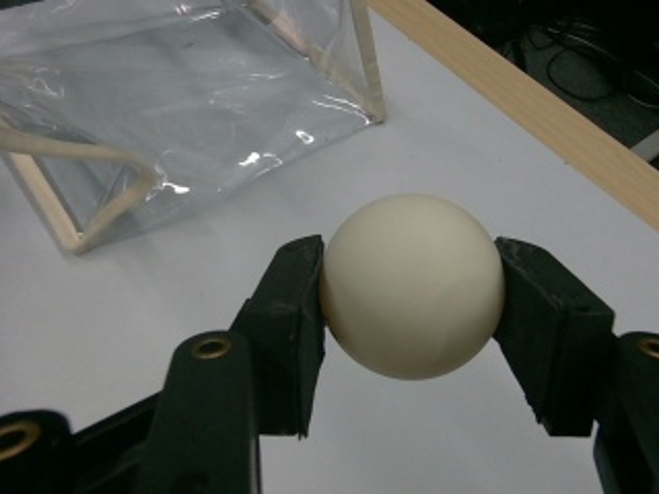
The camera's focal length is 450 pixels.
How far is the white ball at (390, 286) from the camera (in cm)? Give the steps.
True size: about 3.5 cm
Endpoints: (322, 286), (503, 286)
Size in the image = 503 - 322 = 181 px
Depth = focal length * true size / size in the image = 450 * 3.5 / 181 = 8.7 cm
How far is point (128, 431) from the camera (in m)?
0.064
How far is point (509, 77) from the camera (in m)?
0.466
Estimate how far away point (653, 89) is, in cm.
150.6
